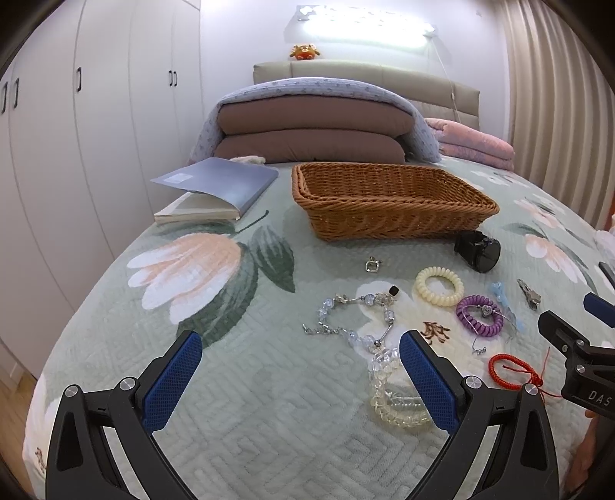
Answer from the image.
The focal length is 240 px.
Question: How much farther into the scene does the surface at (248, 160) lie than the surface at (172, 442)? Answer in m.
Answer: Approximately 0.452 metres

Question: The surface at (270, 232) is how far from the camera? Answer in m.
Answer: Approximately 0.312 metres

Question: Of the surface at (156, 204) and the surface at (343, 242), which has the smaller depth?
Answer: The surface at (343, 242)

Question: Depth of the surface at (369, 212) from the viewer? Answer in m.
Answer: Approximately 0.243 metres

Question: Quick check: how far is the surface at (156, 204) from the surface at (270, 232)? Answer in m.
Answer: Approximately 1.279 metres

